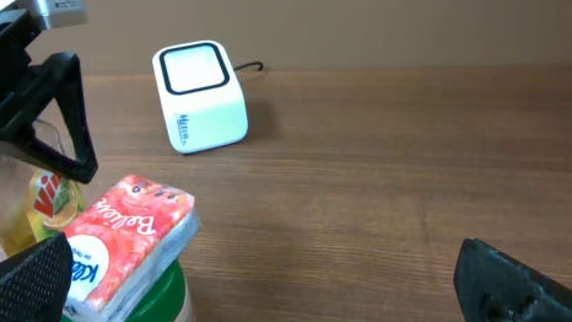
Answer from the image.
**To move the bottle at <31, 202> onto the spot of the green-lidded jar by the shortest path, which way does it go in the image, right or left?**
right

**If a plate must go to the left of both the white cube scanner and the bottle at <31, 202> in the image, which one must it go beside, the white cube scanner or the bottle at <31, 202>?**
the bottle

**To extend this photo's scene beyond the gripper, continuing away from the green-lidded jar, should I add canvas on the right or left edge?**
right

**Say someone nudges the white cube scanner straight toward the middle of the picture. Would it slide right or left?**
right

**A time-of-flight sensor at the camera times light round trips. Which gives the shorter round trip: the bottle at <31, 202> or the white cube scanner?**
the bottle

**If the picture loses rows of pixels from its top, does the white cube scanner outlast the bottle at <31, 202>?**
no

